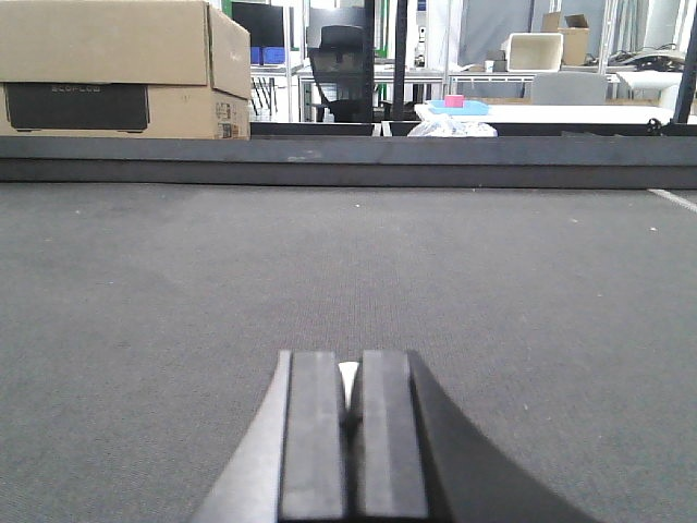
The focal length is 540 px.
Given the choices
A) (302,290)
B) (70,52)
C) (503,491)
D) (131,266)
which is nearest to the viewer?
(503,491)

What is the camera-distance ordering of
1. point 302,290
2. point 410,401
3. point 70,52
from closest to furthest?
1. point 410,401
2. point 302,290
3. point 70,52

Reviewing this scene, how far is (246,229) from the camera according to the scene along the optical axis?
69.7 centimetres

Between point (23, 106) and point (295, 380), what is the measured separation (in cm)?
97.6

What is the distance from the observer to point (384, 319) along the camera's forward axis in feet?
1.566

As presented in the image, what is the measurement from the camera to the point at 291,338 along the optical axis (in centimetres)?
44.7

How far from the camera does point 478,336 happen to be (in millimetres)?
447

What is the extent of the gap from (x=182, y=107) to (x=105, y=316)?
1.634ft

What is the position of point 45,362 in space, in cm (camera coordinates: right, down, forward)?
(-22.9, 9.0, 41.1)

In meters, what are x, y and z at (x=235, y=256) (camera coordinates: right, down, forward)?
(-0.127, 0.015, 0.611)

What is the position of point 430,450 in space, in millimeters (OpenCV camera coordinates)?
(12, 31, 81)

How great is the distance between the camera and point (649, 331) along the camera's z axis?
1.475 feet

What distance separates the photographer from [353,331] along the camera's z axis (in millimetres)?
457

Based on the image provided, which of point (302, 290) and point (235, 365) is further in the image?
point (302, 290)

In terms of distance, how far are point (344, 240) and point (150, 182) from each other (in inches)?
16.81

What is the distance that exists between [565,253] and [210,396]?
436 millimetres

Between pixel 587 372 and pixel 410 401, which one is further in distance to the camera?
pixel 587 372

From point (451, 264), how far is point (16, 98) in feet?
2.497

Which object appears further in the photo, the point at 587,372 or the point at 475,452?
the point at 587,372

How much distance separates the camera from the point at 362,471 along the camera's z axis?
0.263 ft

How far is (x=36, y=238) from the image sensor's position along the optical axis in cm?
66.9

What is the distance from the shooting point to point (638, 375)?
0.391 metres

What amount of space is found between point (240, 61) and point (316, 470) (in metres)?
1.029
